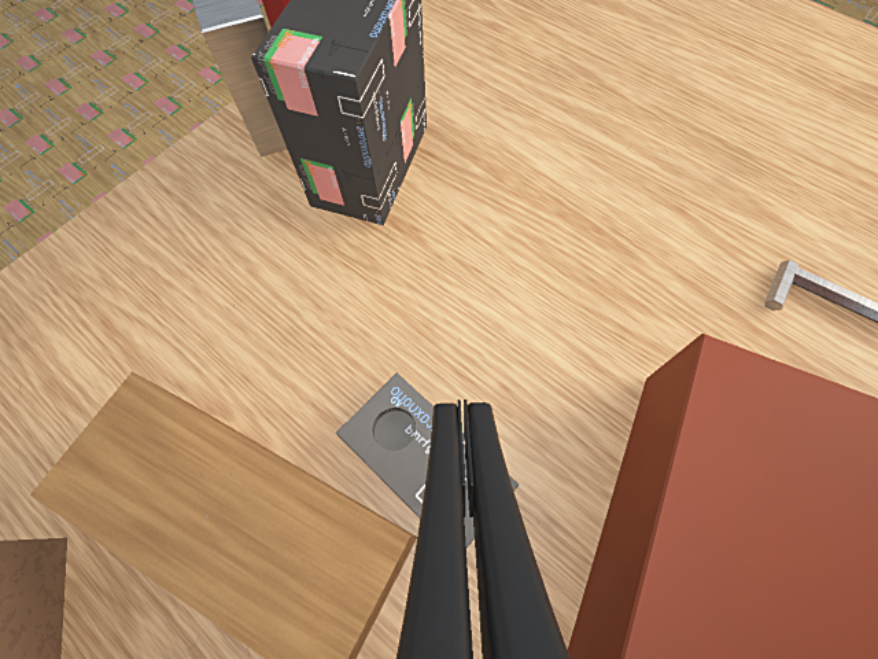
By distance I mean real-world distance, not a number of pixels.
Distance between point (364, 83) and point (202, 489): 15.7 cm
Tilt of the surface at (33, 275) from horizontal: 0 degrees
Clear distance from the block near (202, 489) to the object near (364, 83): 11.7 cm
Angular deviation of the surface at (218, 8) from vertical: 90 degrees
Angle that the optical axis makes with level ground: 66 degrees
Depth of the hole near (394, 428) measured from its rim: 0.6 cm
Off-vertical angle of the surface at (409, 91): 0 degrees
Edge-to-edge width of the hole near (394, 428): 1.8 cm
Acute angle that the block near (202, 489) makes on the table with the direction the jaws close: 29 degrees
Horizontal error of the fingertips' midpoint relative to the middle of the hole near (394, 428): 2.9 cm
